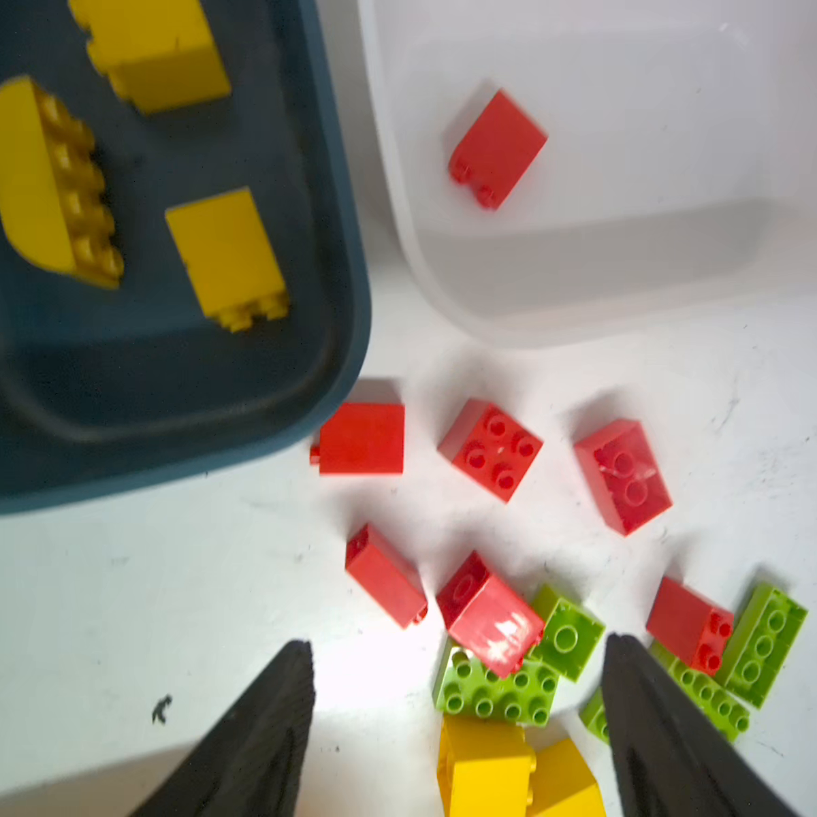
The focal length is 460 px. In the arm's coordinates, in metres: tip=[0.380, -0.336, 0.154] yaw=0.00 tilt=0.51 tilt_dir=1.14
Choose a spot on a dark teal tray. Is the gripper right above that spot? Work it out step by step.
Dark teal tray: at (101, 425)
Spot straight below the gripper: (403, 507)
Gap right in the image: about -0.129 m
Gap up in the image: about 0.042 m
Image right, in the arm's axes = (cos(yaw), sin(yaw)) = (cos(0.00), sin(0.00)) = (1.000, 0.000)
Image up, in the arm's axes = (-sin(yaw), cos(yaw)) = (0.000, 1.000)
Move = gap right * image right + gap up * image up = -0.129 * (1.000, 0.000) + 0.042 * (0.000, 1.000) = (-0.129, 0.042) m
Target = tip + move = (0.380, -0.336) + (-0.129, 0.042) = (0.251, -0.294) m
Length of the move = sqrt((-0.129)^2 + 0.042^2) = 0.136 m
Lined up (within 0.02 m)? 0.136 >= 0.02, so no
